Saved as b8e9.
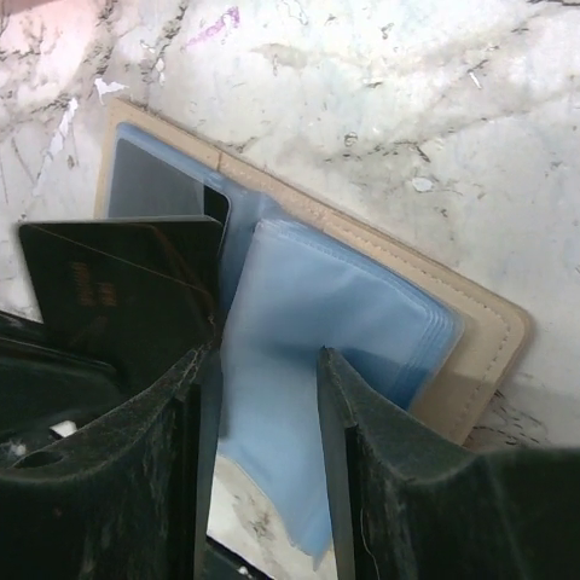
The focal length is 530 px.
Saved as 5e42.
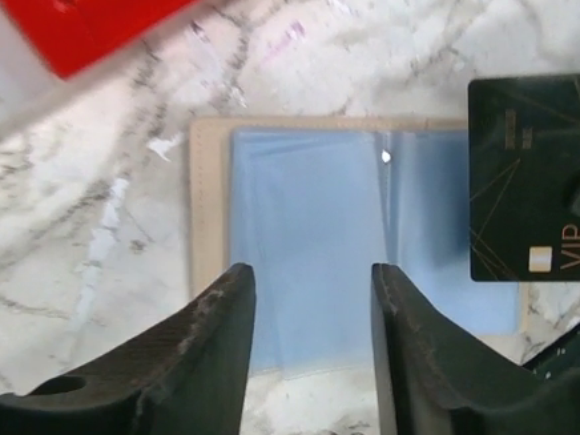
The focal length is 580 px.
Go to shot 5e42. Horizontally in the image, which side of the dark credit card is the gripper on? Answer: left
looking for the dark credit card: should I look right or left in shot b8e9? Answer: left
